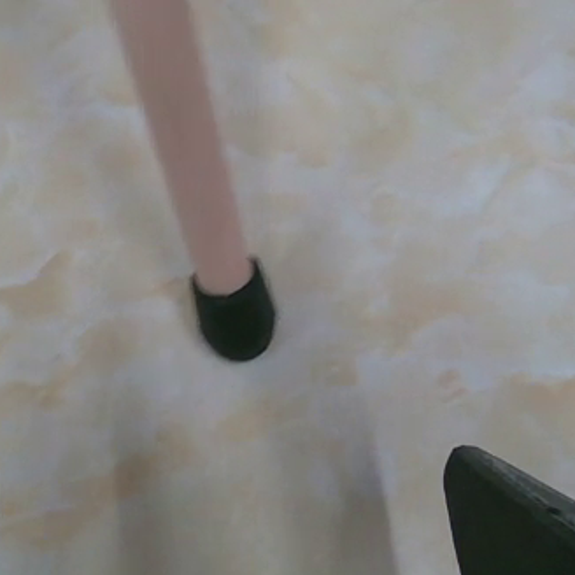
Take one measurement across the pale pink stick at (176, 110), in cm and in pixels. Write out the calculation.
Real size ≈ 1.2 cm
Endpoints: (148, 119), (210, 100)
Apparent size = √((210 − 148)² + (119 − 100)²) = 65 px
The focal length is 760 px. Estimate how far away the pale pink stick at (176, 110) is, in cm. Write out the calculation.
Depth = focal length × real size / apparent size = 760 × 1.2 / 65 = 14.0 cm
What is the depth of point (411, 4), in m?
0.233
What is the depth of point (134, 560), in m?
0.183
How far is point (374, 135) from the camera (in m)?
0.219
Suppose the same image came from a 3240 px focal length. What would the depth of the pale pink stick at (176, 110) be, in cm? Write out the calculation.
Depth = focal length × real size / apparent size = 3240 × 1.2 / 65 = 59.8 cm
